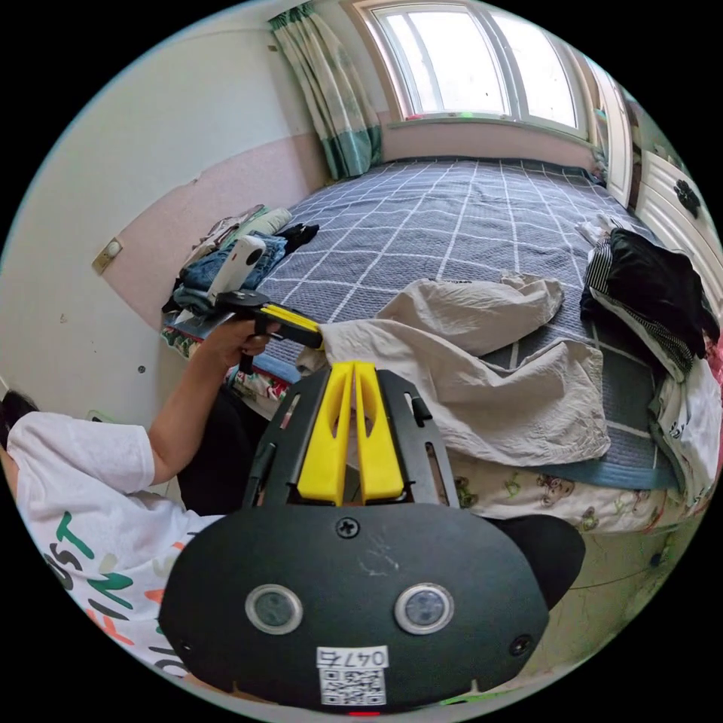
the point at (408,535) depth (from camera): 4.3 cm.
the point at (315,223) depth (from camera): 85.6 cm.
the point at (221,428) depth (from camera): 37.3 cm.
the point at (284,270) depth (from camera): 65.5 cm.
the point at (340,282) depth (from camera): 52.7 cm.
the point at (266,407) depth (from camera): 41.6 cm.
